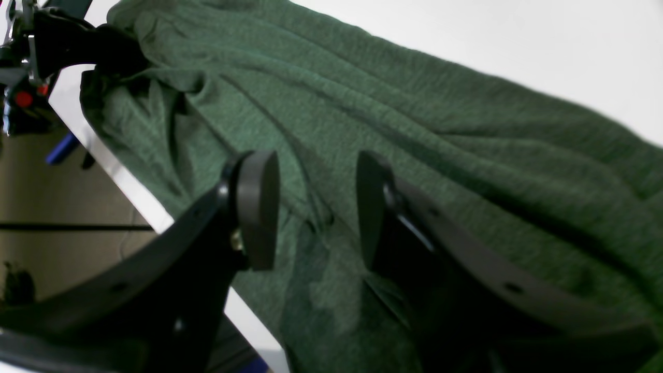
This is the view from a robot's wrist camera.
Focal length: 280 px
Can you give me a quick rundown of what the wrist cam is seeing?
A dark green piece of fabric lies crumpled and folded across a white surface. Two black gripper fingers reach in from the bottom of the frame. At the left, past the edge of the surface, there's a blurry background with some dark equipment and a cable.

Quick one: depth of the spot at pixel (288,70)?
21.2cm

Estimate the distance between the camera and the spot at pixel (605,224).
11.7cm

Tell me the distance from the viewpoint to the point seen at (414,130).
16.1cm

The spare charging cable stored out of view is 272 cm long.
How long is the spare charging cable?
272 cm

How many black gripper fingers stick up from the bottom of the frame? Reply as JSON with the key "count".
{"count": 2}

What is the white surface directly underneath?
The white surface is under the dark green fabric.

